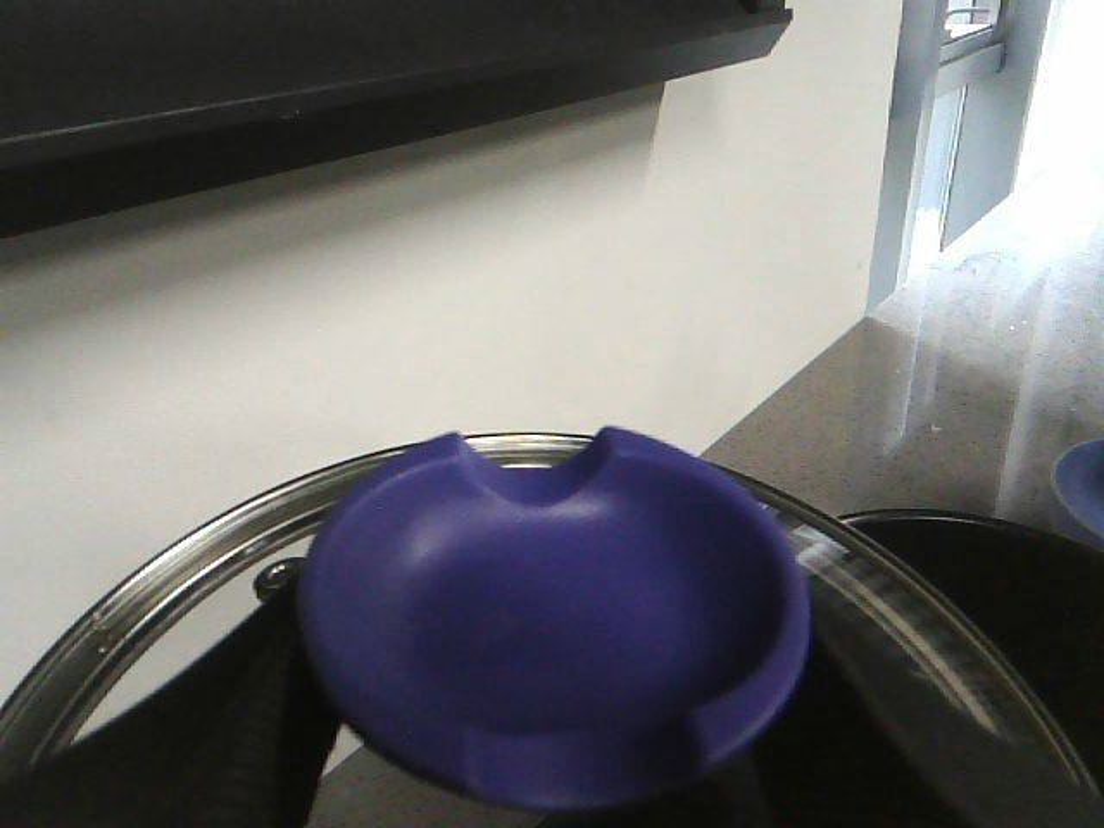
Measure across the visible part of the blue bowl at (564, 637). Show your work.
Real span: about 5.8 cm
Edges: (303, 631), (808, 609)
Span in pixels = sqrt((808 - 303)^2 + (631 - 609)^2) = 505 px
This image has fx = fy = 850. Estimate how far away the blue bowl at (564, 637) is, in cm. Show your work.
Depth = focal length * real span / span in pixels = 850 * 5.8 / 505 = 9.8 cm
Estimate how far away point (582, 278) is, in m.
0.49
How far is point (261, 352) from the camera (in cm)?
33.4
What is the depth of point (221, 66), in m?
0.23
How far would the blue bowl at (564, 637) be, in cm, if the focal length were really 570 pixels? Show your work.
Depth = focal length * real span / span in pixels = 570 * 5.8 / 505 = 6.5 cm
